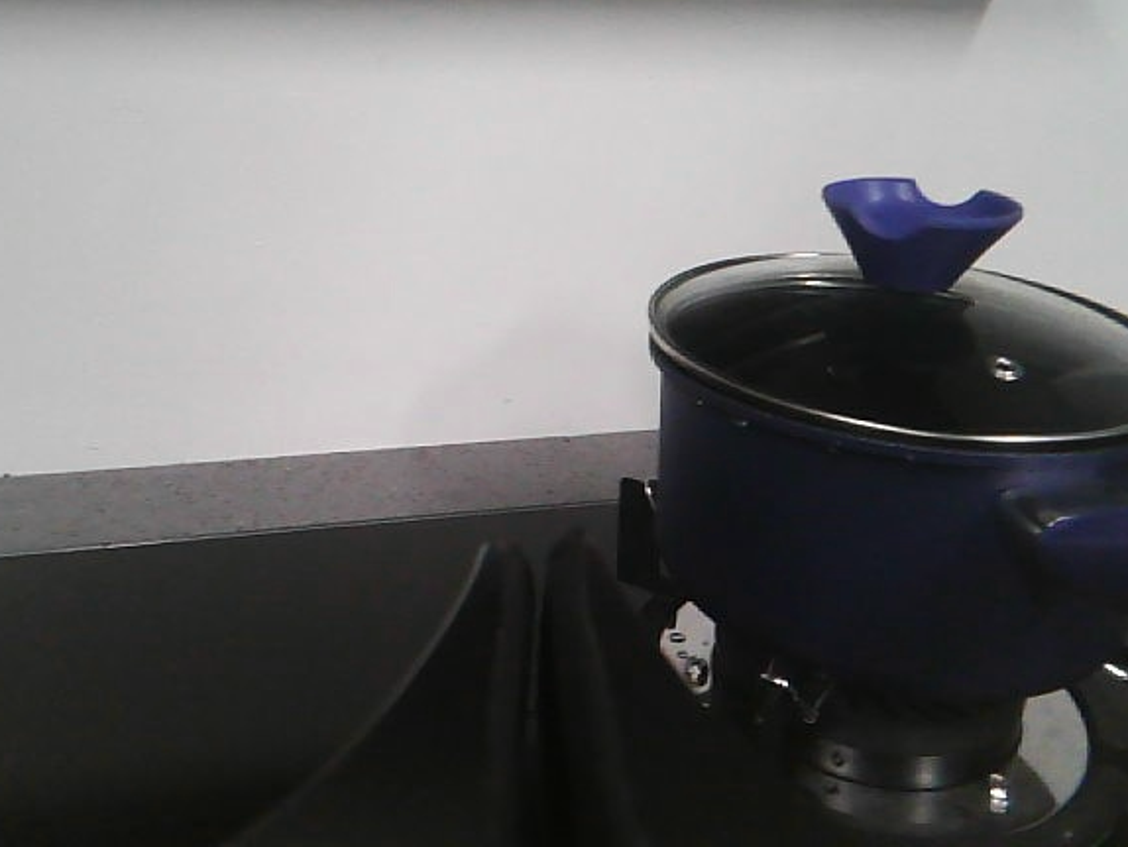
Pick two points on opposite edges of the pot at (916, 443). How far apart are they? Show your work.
Actual span ≈ 16.8 cm
Opposite edges: (908, 179), (908, 696)
Span in pixels = 696 - 179 = 517 px
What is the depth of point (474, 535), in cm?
49.4
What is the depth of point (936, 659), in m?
0.278
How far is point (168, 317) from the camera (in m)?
0.539
